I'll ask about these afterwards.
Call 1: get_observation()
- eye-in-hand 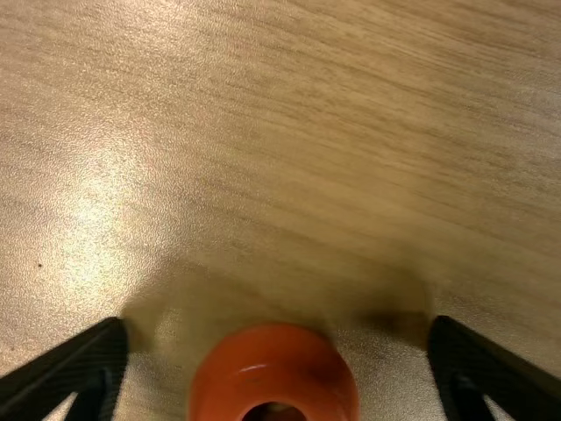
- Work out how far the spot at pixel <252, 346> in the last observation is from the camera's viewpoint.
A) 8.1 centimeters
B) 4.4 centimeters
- A)
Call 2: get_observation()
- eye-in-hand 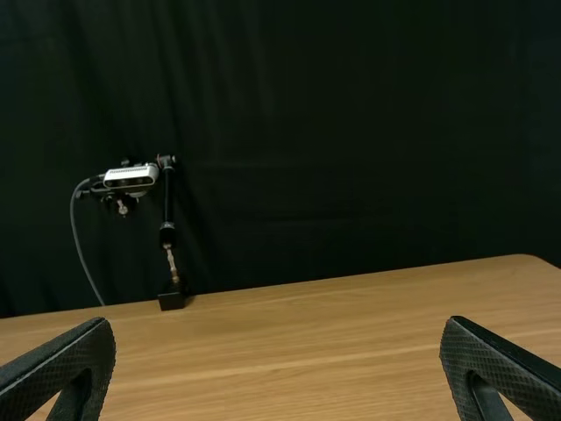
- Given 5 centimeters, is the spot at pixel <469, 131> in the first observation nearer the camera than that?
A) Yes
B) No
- B)
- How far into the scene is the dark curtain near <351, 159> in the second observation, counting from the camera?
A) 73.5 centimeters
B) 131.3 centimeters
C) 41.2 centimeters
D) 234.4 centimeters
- A)
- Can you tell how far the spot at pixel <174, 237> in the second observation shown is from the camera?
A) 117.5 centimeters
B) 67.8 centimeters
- B)
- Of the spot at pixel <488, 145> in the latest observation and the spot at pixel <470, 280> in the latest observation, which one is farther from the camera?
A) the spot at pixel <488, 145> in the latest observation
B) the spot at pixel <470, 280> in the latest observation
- A)
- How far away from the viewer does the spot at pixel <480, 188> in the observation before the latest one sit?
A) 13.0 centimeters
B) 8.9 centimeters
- B)
